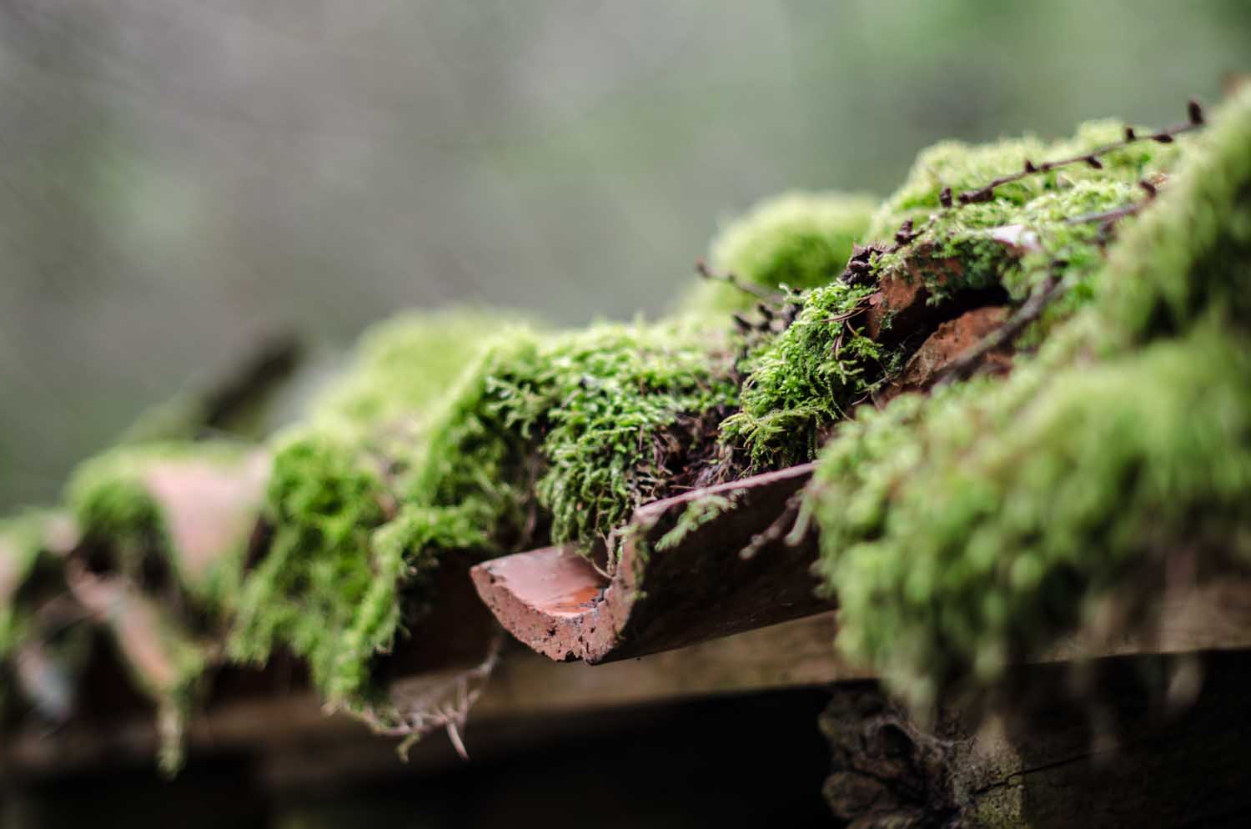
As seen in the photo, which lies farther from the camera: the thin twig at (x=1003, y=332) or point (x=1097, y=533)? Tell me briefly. Looks like the thin twig at (x=1003, y=332).
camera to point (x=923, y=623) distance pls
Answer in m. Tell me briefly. Point (x=923, y=623) sits about 0.371 metres away.
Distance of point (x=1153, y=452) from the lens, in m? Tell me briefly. Its depth is about 0.340 metres.
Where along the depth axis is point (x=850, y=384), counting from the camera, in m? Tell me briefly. 0.537 metres, roughly.
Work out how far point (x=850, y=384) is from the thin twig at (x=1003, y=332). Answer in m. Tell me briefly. Around 0.106 metres, point to point.
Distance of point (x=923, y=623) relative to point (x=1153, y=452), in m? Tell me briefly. Best guess: 0.095 metres.
